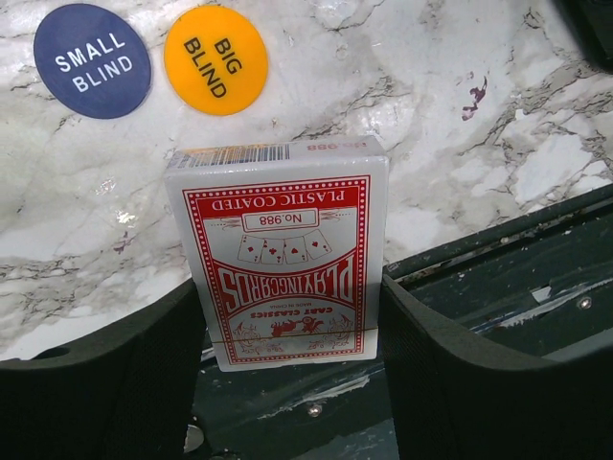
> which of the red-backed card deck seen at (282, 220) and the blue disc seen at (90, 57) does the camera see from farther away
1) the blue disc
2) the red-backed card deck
1
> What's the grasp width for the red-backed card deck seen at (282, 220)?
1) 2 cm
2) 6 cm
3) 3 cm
2
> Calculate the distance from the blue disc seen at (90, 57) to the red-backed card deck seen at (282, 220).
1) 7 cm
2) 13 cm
2
